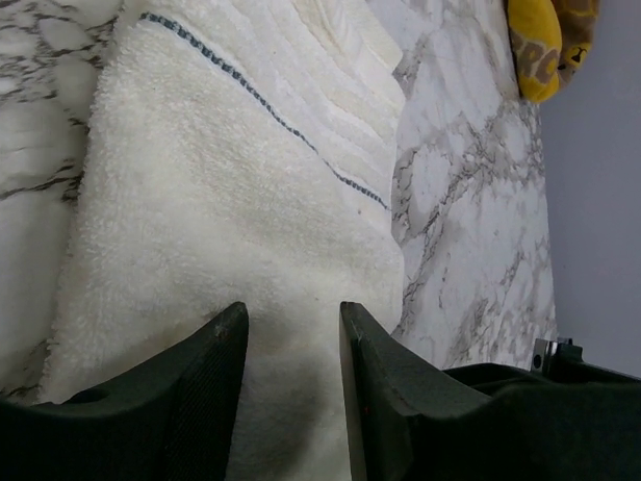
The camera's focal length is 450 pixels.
Operator: In 3D, how far are the fingertips from the cream-white towel at [242, 177] in centimetres? Reply in plain English.
Robot: Right now, the cream-white towel at [242, 177] is 5 cm from the gripper tips.
